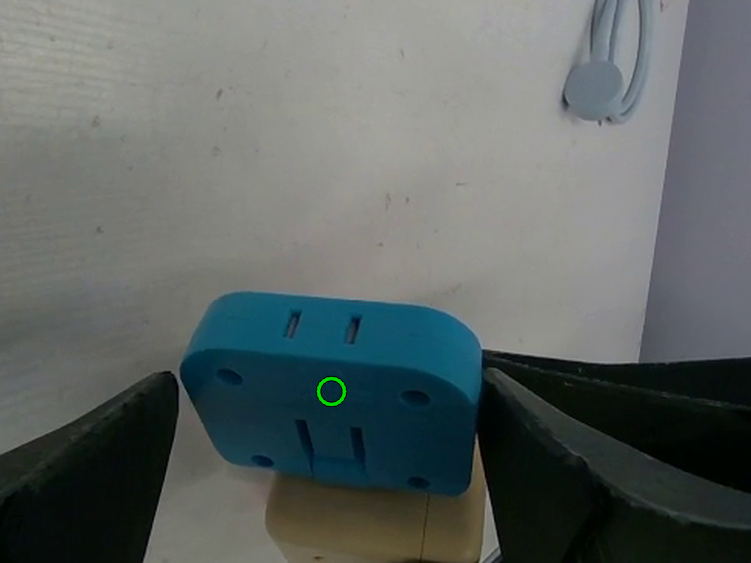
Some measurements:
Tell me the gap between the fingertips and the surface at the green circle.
about 2.5 cm
